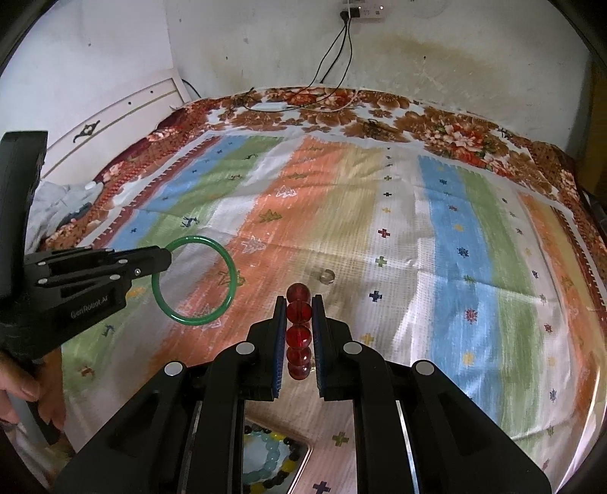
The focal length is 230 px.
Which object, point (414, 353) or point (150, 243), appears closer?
point (414, 353)

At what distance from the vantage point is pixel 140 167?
0.595 meters

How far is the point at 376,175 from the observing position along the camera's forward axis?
0.469 meters

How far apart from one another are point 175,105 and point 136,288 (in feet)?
3.588

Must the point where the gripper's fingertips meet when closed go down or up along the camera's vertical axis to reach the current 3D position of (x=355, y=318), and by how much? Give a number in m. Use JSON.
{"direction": "down", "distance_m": 0.045}

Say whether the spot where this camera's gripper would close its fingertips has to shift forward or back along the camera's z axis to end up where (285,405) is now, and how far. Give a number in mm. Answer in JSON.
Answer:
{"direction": "forward", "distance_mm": 68}

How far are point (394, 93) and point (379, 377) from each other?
3.322 ft

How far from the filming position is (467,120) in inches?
24.99

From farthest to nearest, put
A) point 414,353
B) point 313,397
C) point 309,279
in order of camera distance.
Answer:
1. point 309,279
2. point 414,353
3. point 313,397

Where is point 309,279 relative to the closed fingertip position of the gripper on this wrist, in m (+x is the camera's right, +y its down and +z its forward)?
(0.008, 0.003, 0.175)

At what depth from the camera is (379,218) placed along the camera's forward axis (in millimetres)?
372

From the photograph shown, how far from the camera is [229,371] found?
0.064 m

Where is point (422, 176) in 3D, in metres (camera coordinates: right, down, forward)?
(0.275, -0.167, 0.469)

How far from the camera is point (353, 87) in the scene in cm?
77.9

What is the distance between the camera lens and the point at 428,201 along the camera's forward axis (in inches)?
15.80

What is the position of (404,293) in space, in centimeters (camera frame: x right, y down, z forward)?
(13.0, 5.7, 27.6)

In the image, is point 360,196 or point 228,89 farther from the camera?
point 228,89

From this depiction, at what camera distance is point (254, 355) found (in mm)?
72

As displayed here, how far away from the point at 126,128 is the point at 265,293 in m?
1.019

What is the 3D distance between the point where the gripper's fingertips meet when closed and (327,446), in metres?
0.157

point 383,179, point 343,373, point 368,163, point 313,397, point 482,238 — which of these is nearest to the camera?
point 343,373

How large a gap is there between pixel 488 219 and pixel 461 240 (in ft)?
0.435

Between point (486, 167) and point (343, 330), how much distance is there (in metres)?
0.744

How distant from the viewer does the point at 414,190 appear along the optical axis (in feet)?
1.398

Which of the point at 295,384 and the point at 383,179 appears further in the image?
the point at 383,179

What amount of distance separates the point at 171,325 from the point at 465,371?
0.370 meters

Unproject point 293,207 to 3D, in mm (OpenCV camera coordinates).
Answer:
(-15, -73, 407)
